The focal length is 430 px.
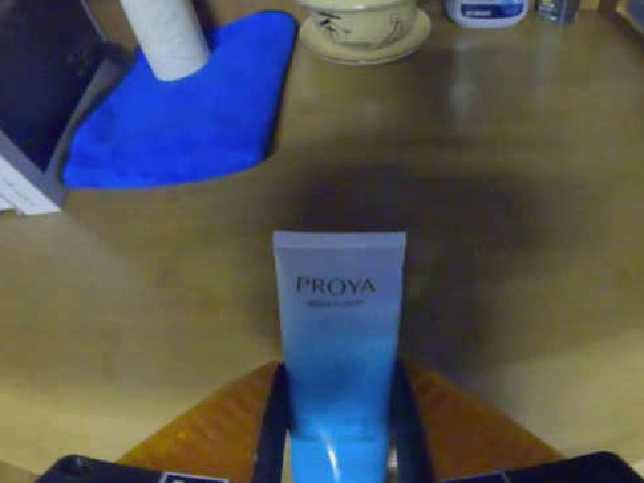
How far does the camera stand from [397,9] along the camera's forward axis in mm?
205

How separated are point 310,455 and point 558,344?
0.106 metres

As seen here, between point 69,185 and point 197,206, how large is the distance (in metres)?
0.095

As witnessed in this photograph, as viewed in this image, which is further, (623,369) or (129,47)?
(129,47)

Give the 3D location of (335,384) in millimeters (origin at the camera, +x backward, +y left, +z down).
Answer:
(-125, -4, 50)

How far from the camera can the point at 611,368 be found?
13.7cm

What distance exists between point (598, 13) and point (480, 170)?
0.768 feet

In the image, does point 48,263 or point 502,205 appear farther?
point 48,263

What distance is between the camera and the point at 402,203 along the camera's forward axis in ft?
0.641

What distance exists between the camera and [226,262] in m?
0.195

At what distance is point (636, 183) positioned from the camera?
176mm

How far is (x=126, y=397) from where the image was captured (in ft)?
0.543

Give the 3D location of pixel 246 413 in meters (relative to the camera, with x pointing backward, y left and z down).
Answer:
(-0.108, 0.021, 0.055)

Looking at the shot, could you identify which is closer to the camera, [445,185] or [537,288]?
[537,288]

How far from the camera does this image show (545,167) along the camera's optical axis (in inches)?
7.54

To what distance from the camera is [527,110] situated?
0.213 meters

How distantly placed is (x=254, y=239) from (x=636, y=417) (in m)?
0.194

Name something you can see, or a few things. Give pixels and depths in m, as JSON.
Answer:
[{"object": "saucer", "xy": [365, 57], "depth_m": 0.238}, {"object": "blue-and-white cosmetic tube", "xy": [339, 352], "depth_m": 0.124}, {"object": "folded blue cloth", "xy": [195, 113], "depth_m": 0.222}, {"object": "wooden countertop", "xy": [574, 246], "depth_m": 0.168}]
